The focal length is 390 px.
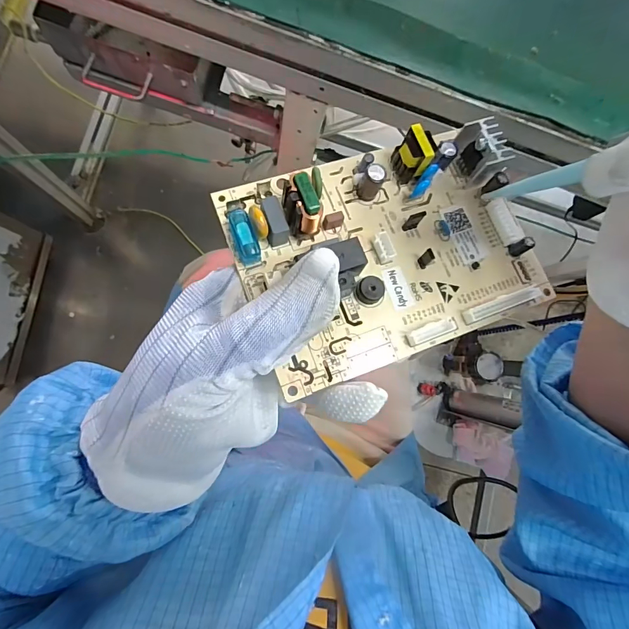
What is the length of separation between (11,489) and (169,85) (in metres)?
0.383

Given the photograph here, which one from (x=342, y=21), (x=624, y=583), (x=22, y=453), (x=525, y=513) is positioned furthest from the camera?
(x=342, y=21)

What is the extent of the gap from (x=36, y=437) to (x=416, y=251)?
0.187 metres

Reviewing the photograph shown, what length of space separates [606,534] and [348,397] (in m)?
0.166

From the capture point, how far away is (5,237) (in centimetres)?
77.2

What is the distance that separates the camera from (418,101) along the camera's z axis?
32.5cm

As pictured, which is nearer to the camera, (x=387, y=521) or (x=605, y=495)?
(x=605, y=495)

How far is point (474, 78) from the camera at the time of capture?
30.3 cm

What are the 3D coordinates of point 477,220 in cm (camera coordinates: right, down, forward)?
(8.1, -4.7, 19.3)

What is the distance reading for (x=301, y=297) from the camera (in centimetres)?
13.7

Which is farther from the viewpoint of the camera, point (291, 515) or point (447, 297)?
point (291, 515)

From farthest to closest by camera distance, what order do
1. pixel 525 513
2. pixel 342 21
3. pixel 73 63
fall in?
pixel 73 63 > pixel 342 21 > pixel 525 513

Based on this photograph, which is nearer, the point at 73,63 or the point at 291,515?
the point at 291,515

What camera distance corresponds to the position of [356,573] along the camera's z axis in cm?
19.5

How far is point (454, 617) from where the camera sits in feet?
0.583

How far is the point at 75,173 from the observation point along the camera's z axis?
874 millimetres

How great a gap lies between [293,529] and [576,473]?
14.1 cm

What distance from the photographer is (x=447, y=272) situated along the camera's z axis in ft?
0.602

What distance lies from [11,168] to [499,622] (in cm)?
84.0

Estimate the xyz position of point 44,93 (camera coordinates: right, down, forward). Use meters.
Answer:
(-0.710, -0.580, 1.014)

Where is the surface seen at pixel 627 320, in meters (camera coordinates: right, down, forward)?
(0.105, 0.002, 0.130)

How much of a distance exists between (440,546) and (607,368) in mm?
129

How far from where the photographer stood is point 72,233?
0.988 meters
